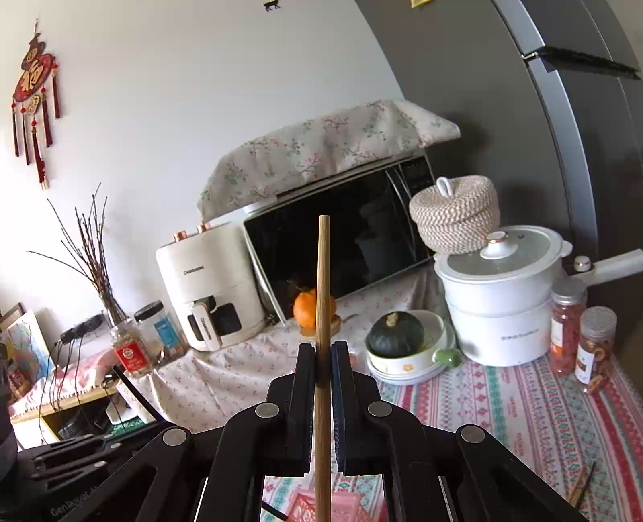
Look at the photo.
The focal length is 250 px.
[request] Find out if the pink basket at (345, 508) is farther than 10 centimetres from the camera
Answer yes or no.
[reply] Yes.
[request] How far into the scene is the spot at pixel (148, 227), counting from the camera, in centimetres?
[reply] Roughly 85.7 centimetres from the viewpoint.
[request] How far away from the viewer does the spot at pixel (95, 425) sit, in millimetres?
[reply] 680 millimetres from the camera.
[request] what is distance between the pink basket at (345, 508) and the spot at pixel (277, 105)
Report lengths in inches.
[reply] They're about 40.5 inches apart.
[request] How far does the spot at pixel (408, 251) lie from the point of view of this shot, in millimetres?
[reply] It's about 691 millimetres away.
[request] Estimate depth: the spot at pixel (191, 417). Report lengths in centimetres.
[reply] It's 66.9 centimetres away.
